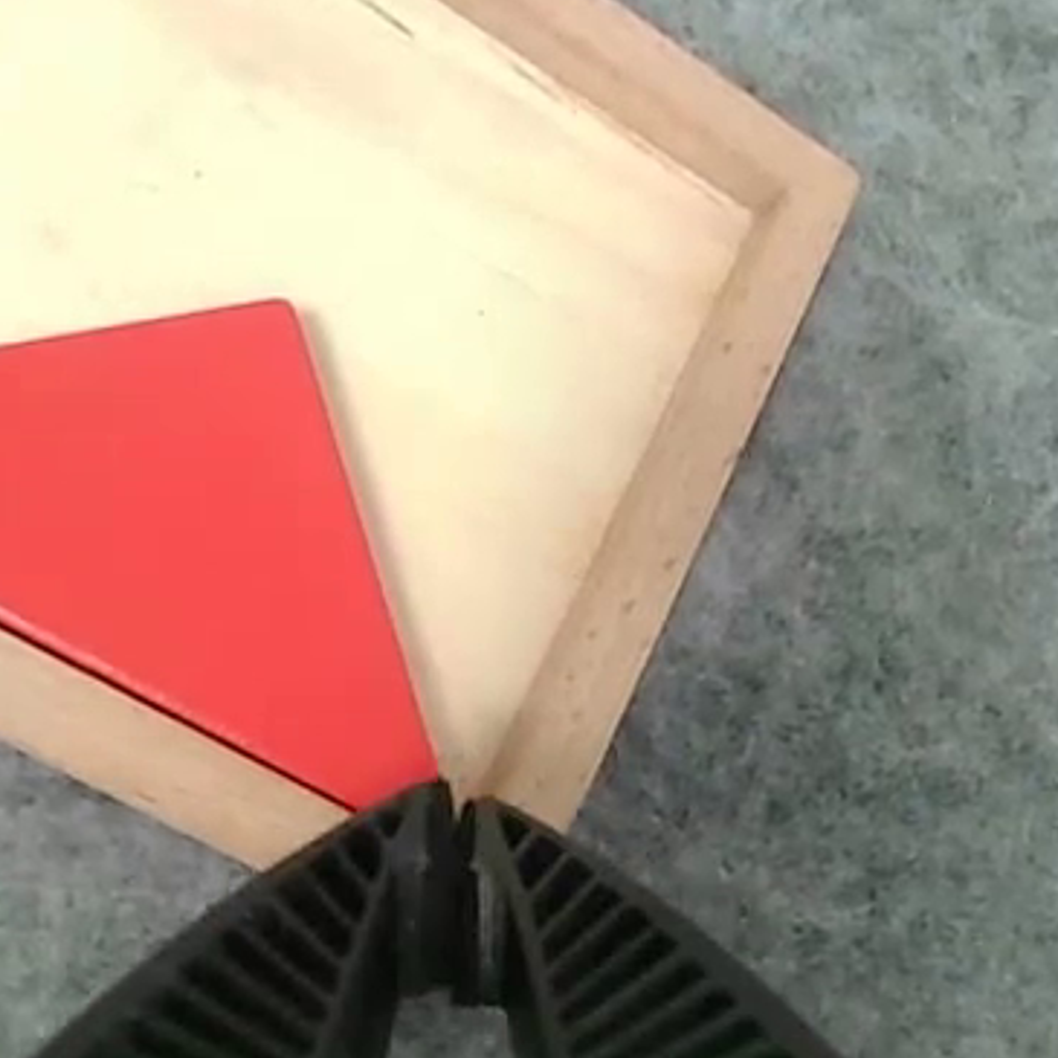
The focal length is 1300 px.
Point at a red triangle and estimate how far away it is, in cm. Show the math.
Position in the image: (100, 502)
Edges: (15, 632), (181, 316)
Size in pixels = √((181 − 15)² + (632 − 316)²) = 357 px
Physical size ≈ 4.1 cm
Distance = focal length × physical size / size in pixels = 1300 × 4.1 / 357 = 14.9 cm
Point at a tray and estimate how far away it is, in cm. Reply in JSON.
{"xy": [691, 502], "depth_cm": 17.1}
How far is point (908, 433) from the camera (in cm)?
19.0
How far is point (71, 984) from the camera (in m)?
0.142
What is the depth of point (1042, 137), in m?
0.208
